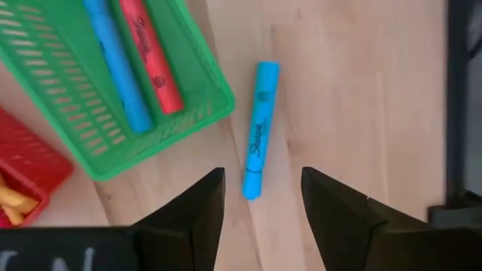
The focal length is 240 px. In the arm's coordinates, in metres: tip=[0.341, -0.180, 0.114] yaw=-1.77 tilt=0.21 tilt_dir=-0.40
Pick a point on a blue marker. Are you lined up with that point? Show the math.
Blue marker: pixel (268, 68)
Spot straight below the gripper: (250, 142)
Error right in the picture ≈ 0.015 m
Error up in the picture ≈ 0.063 m
Picture right, in the arm's axes = (cos(yaw), sin(yaw)) = (cos(-1.77), sin(-1.77)) = (-0.198, -0.980)
Picture up, in the arm's axes = (-sin(yaw), cos(yaw)) = (0.980, -0.198)
Move = error right * picture right + error up * picture up = 0.015 * (-0.198, -0.980) + 0.063 * (0.980, -0.198) = (0.059, -0.027) m
New position = tip + move = (0.341, -0.180) + (0.059, -0.027) = (0.400, -0.207) m
Distance to move = sqrt(0.059^2 + (-0.027)^2) = 0.065 m
Lined up (within 0.02 m)? 0.065 >= 0.02, so no
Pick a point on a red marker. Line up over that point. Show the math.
Red marker: pixel (141, 26)
Spot straight below the gripper: (250, 142)
Error right in the picture ≈ -0.083 m
Error up in the picture ≈ 0.092 m
Picture right, in the arm's axes = (cos(yaw), sin(yaw)) = (cos(-1.77), sin(-1.77)) = (-0.198, -0.980)
Picture up, in the arm's axes = (-sin(yaw), cos(yaw)) = (0.980, -0.198)
Move = error right * picture right + error up * picture up = -0.083 * (-0.198, -0.980) + 0.092 * (0.980, -0.198) = (0.107, 0.063) m
New position = tip + move = (0.341, -0.180) + (0.107, 0.063) = (0.448, -0.117) m
Distance to move = sqrt(0.107^2 + 0.063^2) = 0.124 m
Lined up before the move (within 0.02 m)? 0.124 >= 0.02, so no
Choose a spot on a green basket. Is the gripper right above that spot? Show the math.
Green basket: pixel (50, 53)
Spot straight below the gripper: (250, 142)
Error right in the picture ≈ -0.148 m
Error up in the picture ≈ 0.071 m
Picture right, in the arm's axes = (cos(yaw), sin(yaw)) = (cos(-1.77), sin(-1.77)) = (-0.198, -0.980)
Picture up, in the arm's axes = (-sin(yaw), cos(yaw)) = (0.980, -0.198)
Move = error right * picture right + error up * picture up = -0.148 * (-0.198, -0.980) + 0.071 * (0.980, -0.198) = (0.099, 0.131) m
New position = tip + move = (0.341, -0.180) + (0.099, 0.131) = (0.440, -0.049) m
Distance to move = sqrt(0.099^2 + 0.131^2) = 0.164 m
Lined up (within 0.02 m)? 0.164 >= 0.02, so no
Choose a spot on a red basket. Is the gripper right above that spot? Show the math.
Red basket: pixel (35, 168)
Spot straight below the gripper: (250, 142)
Error right in the picture ≈ -0.164 m
Error up in the picture ≈ -0.014 m
Picture right, in the arm's axes = (cos(yaw), sin(yaw)) = (cos(-1.77), sin(-1.77)) = (-0.198, -0.980)
Picture up, in the arm's axes = (-sin(yaw), cos(yaw)) = (0.980, -0.198)
Move = error right * picture right + error up * picture up = -0.164 * (-0.198, -0.980) + (-0.014) * (0.980, -0.198) = (0.019, 0.163) m
New position = tip + move = (0.341, -0.180) + (0.019, 0.163) = (0.360, -0.017) m
Distance to move = sqrt(0.019^2 + 0.163^2) = 0.164 m
Lined up (within 0.02 m)? 0.164 >= 0.02, so no
